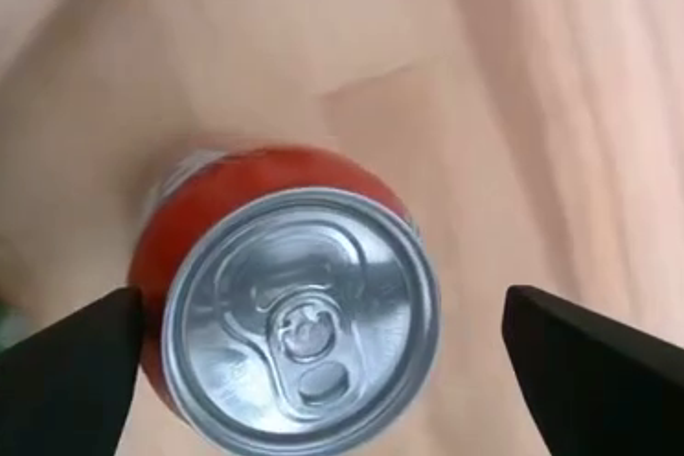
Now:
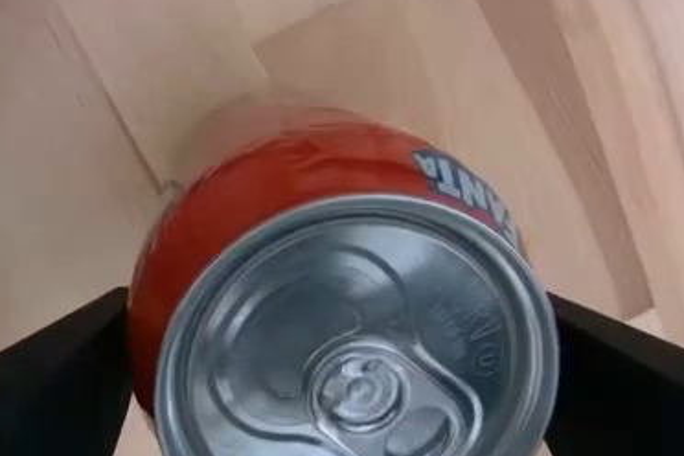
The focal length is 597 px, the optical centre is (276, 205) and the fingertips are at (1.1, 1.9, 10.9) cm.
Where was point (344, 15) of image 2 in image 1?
[388, 84]
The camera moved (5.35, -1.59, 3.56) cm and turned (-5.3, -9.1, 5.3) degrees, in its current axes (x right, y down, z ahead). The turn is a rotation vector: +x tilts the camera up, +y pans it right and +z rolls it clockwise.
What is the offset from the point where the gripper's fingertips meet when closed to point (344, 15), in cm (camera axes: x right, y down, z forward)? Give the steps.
Match in image 1: (388, 84)
Lens distortion: small
Corrected for the turn = (388, 84) rotated by (5.3, 9.1, -5.3) degrees = (479, 3)
Disparity in x = 479 − 344 = 135 px
Pixels from centre = 479 − 276 = 203 px
Depth = (focal length × move right − pixels from centre × move ahead) / disparity = (597 × 5.35 − 203 × 3.56) / 135 = (3193.95 − 722.68) / 135 = 2471.27 / 135 = 18.3 cm
Right of the camera = (x − centre x) × depth / focal length = (344 − 276) × 18.3 / 597 = 2.1 cm
Down from the camera = (y − centre y) × depth / focal length = (15 − 205) × 18.3 / 597 = -5.8 cm
Offset = (right, down, depth) − fingertips = (2.1, -5.8, 18.3) − (1.1, 1.9, 10.9) = (1.0, -7.7, 7.4) cm
Between the fingers? no
